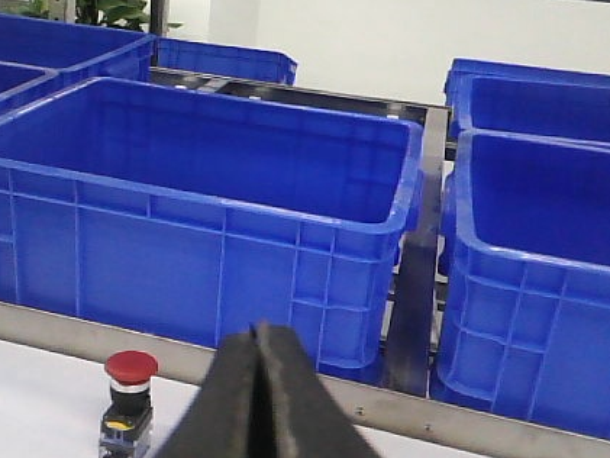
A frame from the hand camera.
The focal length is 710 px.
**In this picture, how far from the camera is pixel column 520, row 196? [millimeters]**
845

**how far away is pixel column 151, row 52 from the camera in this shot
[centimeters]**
119.0

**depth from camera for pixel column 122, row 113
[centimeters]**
90.5

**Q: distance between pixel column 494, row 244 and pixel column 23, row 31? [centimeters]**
89.3

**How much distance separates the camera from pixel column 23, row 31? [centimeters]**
123.3

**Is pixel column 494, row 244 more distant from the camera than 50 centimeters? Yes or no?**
yes

